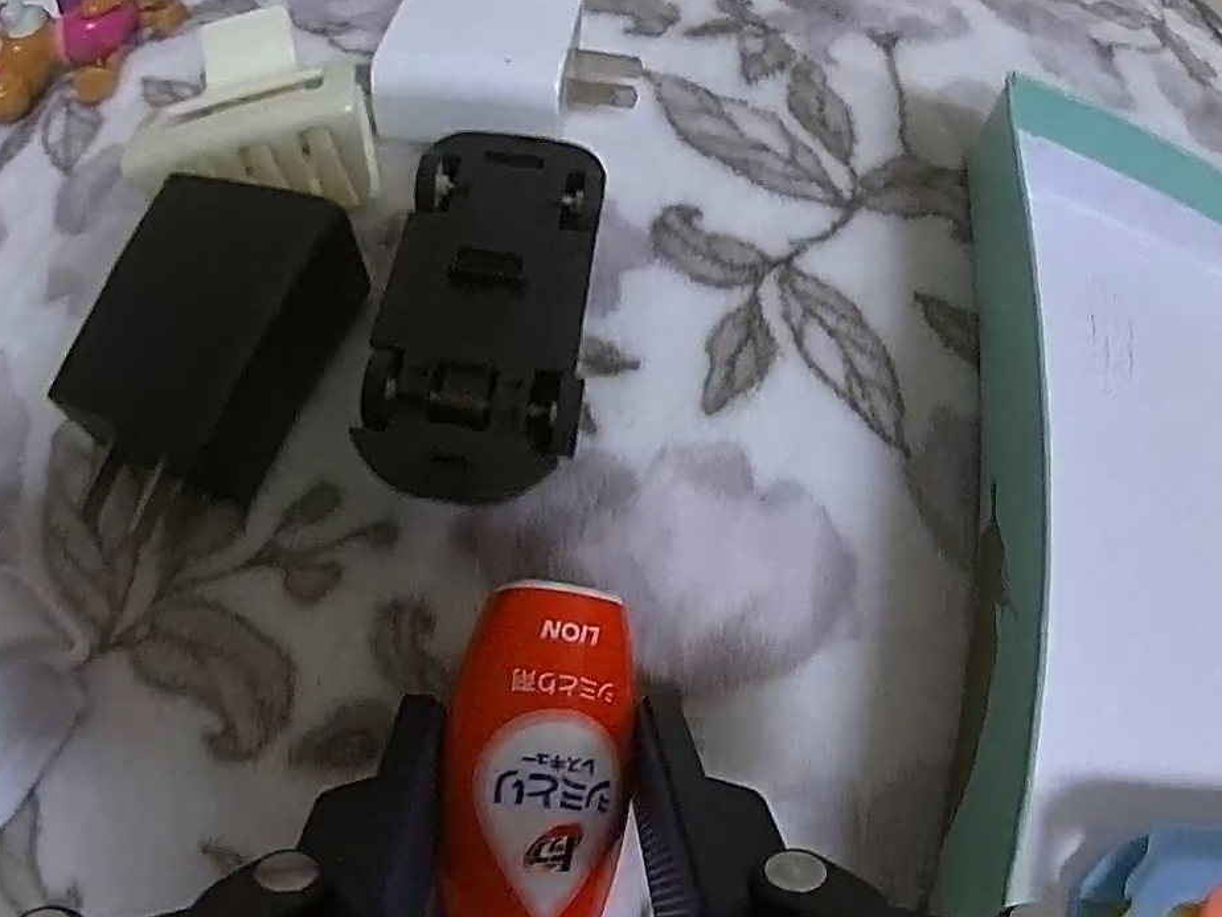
To centre the black charger at [210, 344] in the frame, would a right or left pan of the camera help? Format: JSON
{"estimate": "left"}

Suppose two copies of the cream clip at [271, 121] slid sideways at the same speed in opposite directions. Which way, right or left, is the one that exits the photo first going? Format: JSON
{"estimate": "left"}

If a pan meant to centre the cream clip at [271, 121] went the wrong way, which edge of the view would the cream clip at [271, 121] drift toward, right or left? Format: JSON
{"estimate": "left"}

Should a centred tool travel towards or away from the left side of the frame to grab the black charger at [210, 344]? Format: JSON
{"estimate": "towards"}

Should the operator aim the camera further right or left to frame the teal-rimmed white tray at [996, 422] in the middle? Format: JSON
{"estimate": "right"}

Suppose you tipped the photo onto its side so its top edge faced right. Which of the orange-red LION tube at [538, 806] or the white charger at [483, 82] would sit nearer the right edge? Format: JSON
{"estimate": "the white charger"}

